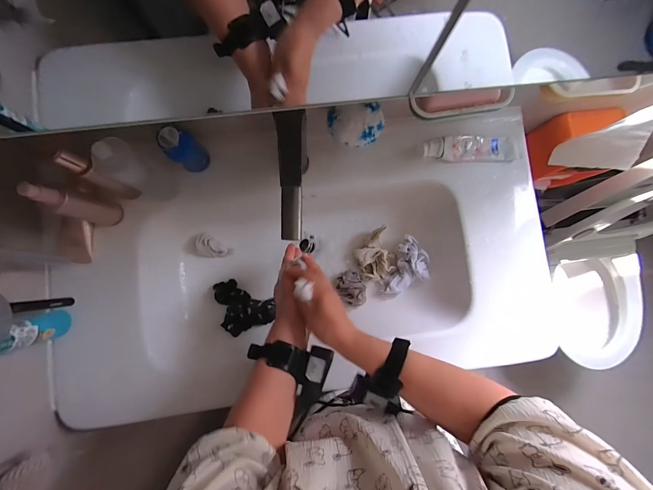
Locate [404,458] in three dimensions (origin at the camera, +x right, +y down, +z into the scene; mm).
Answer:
(76, 208, 290)

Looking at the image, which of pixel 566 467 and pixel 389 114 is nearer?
pixel 566 467

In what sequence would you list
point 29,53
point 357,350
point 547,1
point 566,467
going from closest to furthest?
point 566,467
point 357,350
point 29,53
point 547,1

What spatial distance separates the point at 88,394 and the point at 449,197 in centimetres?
72.5

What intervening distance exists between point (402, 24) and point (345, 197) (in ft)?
1.405

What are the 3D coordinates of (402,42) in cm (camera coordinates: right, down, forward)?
(17.9, -47.7, 70.0)

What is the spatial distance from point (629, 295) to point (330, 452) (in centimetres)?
124.2

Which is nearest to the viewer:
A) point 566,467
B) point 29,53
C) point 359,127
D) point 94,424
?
point 566,467

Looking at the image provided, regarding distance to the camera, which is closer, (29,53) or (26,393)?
(26,393)

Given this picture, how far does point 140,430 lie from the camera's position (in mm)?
658

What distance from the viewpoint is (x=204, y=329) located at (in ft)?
1.891

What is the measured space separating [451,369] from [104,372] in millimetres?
556

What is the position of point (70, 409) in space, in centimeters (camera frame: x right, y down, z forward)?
(-42.8, 27.6, 49.8)

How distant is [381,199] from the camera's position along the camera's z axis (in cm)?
63.2

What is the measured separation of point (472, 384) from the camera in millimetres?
348

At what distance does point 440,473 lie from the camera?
266mm

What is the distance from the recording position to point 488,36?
59.1 cm

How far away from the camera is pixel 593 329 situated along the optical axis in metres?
1.117

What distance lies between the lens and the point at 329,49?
587mm

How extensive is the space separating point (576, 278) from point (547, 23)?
157.9 cm

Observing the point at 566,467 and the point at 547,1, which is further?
the point at 547,1

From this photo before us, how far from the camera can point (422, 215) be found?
2.016ft

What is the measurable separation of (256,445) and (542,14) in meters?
2.532
